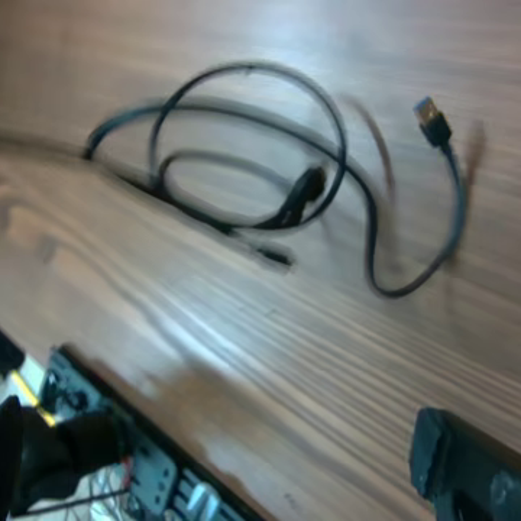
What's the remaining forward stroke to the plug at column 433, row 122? 26.1 cm
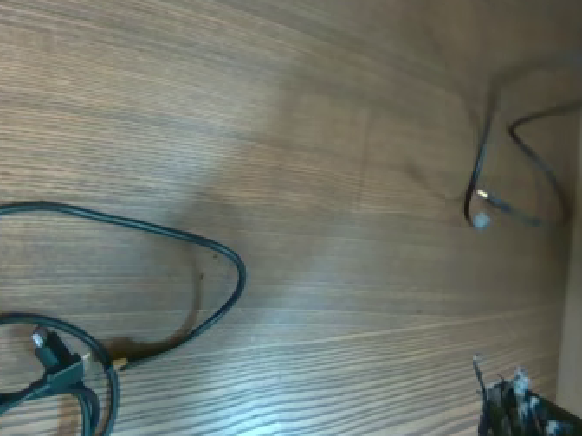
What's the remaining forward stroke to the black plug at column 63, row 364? 20.4 cm
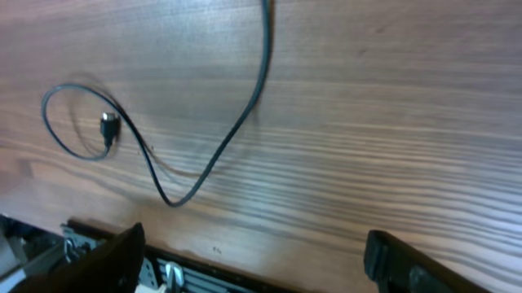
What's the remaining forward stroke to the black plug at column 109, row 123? 25.9 cm
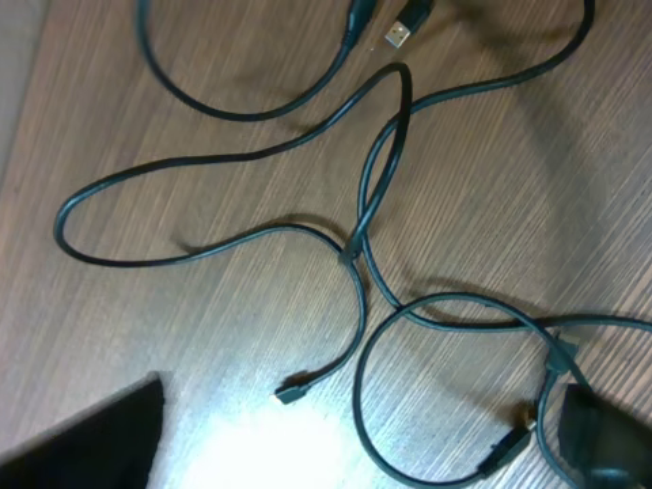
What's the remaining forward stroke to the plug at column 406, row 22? 25.5 cm
